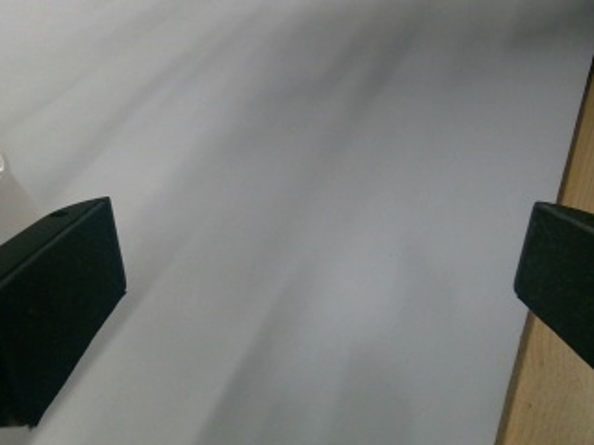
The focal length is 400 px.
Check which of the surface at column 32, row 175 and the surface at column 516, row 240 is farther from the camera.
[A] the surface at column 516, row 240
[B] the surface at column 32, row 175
B
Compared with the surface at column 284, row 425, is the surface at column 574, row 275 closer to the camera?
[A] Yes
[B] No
A
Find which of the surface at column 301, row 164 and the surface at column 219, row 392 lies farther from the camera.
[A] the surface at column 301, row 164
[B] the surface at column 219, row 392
A
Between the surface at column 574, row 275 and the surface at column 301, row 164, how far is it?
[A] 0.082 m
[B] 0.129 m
B
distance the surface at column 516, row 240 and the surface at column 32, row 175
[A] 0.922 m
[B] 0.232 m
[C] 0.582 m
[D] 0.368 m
B
